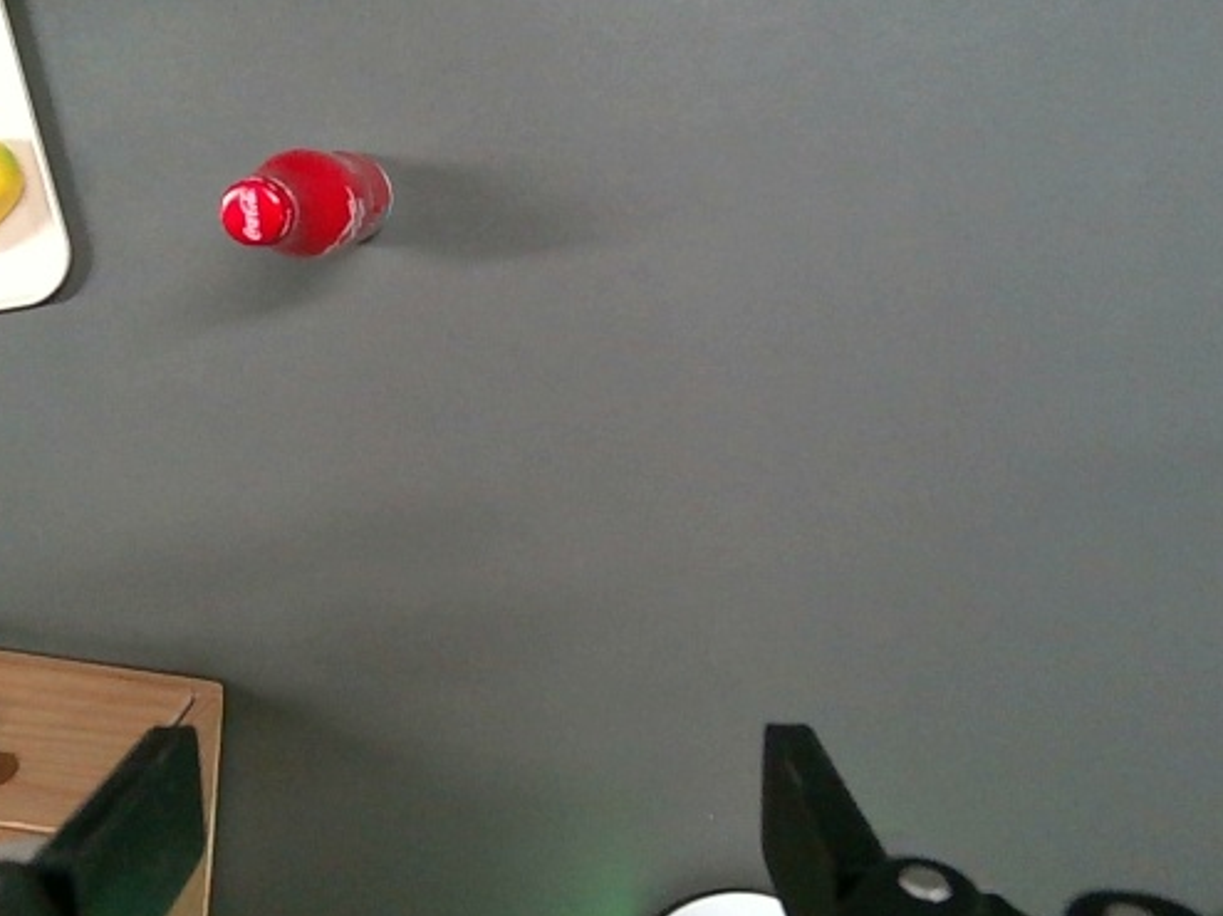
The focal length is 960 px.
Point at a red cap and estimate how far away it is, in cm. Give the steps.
Position in the image: (258, 204)
Edge pixels: (221, 209), (293, 209)
Size in pixels = 293 - 221 = 72 px
True size ≈ 2.9 cm
Depth = focal length × true size / size in pixels = 960 × 2.9 / 72 = 38.7 cm
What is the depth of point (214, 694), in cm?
62.1
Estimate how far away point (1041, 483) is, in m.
0.597
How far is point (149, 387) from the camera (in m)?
0.584
